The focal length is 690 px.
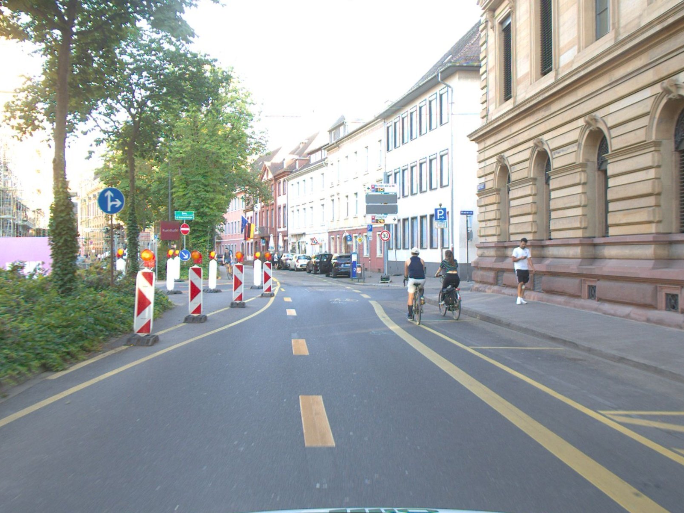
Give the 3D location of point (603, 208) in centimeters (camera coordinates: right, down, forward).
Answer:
(650, -113, 1707)

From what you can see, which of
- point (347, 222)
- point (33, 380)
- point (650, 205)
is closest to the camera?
point (33, 380)

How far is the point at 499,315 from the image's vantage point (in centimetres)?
1666

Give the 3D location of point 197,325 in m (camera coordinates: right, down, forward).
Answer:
(-3.12, 1.41, 14.98)

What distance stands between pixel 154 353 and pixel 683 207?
10.7 meters

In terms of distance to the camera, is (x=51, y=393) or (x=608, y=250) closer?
(x=51, y=393)

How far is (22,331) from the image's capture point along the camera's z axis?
8650 millimetres

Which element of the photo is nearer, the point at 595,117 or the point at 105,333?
the point at 105,333

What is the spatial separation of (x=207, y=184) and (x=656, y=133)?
29.8 meters

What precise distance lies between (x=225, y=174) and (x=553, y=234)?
3276 centimetres

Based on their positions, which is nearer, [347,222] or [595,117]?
[595,117]

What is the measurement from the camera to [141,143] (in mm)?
19531

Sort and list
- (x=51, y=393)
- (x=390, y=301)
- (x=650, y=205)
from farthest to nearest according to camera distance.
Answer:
(x=390, y=301) > (x=650, y=205) > (x=51, y=393)

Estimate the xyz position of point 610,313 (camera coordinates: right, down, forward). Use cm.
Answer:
(605, 121, 1552)

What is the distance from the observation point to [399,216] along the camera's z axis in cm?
4883

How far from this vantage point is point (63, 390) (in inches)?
296

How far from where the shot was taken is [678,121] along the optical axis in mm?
13948

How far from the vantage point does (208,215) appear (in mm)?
40076

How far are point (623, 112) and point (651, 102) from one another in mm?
982

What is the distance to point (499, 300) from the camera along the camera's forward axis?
2040cm

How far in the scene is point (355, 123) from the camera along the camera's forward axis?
2506 inches

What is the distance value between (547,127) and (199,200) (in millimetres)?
24436

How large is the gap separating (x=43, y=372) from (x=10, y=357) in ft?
1.80
